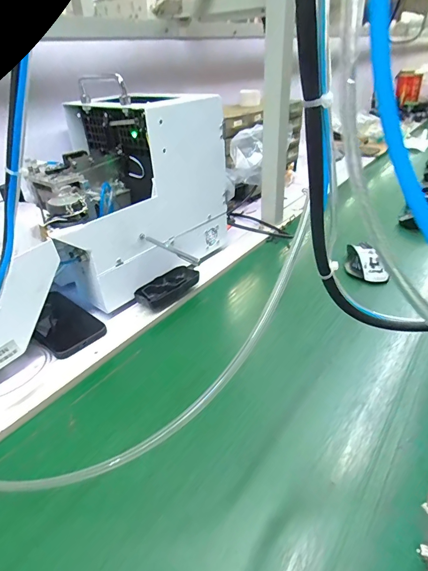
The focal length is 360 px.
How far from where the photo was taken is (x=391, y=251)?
0.71 metres

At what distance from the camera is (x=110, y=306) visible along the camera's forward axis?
21.80 inches

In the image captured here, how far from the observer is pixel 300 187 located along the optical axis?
41.66 inches

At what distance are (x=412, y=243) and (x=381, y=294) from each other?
0.768ft

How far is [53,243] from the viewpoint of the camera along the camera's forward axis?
0.45m

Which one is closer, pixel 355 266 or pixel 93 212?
pixel 93 212

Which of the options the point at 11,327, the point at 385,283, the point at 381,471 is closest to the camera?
the point at 381,471

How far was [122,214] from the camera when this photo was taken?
1.710 ft

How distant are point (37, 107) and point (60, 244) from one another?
28.6 centimetres

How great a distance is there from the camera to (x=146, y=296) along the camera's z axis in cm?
55.9

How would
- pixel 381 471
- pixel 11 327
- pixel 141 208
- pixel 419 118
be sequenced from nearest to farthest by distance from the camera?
pixel 381 471 → pixel 11 327 → pixel 141 208 → pixel 419 118

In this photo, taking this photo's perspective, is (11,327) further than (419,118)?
No

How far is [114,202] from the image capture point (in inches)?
21.23

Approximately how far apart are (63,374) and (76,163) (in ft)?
1.01

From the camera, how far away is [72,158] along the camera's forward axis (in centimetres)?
54.9

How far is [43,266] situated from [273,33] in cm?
54.3

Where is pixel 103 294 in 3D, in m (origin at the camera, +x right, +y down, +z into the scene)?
(-0.165, 0.014, 0.544)

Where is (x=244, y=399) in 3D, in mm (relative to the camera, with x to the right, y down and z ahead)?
(35, 130, 413)

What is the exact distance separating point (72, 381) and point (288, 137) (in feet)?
2.05

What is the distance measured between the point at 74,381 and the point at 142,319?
0.14 m

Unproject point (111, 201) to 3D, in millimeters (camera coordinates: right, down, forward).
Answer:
(-151, -124, 536)

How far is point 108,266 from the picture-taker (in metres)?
0.53

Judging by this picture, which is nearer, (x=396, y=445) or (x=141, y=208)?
(x=396, y=445)
